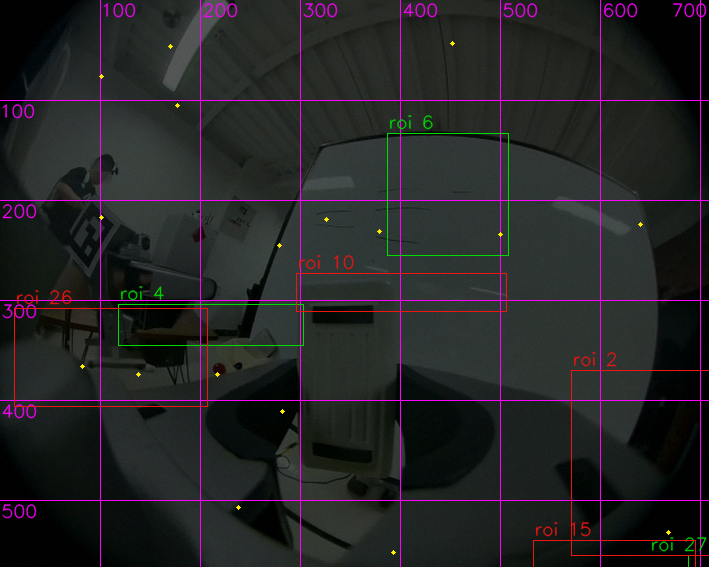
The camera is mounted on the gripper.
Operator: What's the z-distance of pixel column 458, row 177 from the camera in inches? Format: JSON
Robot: {"value_in": 12.8}
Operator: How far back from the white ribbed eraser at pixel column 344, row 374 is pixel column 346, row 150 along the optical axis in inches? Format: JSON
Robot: {"value_in": 16.0}
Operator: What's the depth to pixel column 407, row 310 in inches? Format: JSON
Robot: {"value_in": 12.2}
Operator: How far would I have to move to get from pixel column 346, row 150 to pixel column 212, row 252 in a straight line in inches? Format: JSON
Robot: {"value_in": 95.7}
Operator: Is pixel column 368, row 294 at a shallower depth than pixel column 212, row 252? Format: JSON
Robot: {"value": true}
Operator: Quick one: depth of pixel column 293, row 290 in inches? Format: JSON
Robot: {"value_in": 16.6}
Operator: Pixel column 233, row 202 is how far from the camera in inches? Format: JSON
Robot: {"value_in": 79.5}
